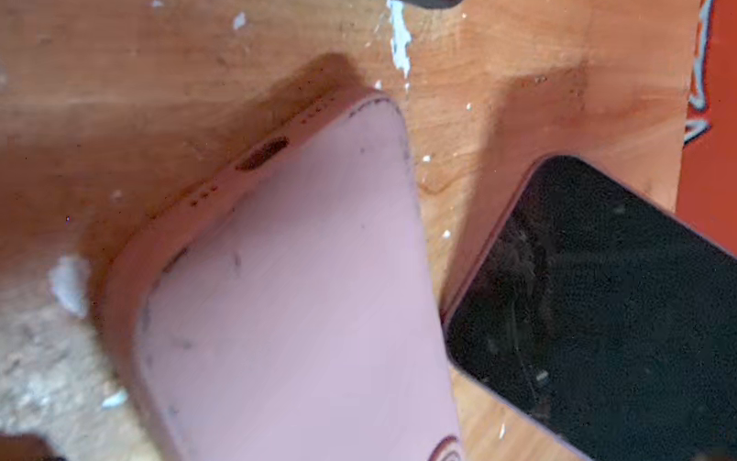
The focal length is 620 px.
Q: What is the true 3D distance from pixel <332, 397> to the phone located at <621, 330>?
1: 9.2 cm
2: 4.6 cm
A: 1
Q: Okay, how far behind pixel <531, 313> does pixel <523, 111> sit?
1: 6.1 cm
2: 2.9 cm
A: 2
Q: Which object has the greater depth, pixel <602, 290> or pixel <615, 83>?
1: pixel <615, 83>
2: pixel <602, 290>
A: 1
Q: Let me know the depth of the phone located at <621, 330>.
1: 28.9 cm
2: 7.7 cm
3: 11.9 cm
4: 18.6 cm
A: 4
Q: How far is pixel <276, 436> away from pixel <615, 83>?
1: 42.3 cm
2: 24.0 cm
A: 2
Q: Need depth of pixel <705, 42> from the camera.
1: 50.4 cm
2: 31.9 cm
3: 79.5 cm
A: 1
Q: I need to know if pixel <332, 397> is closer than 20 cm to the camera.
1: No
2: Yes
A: 2
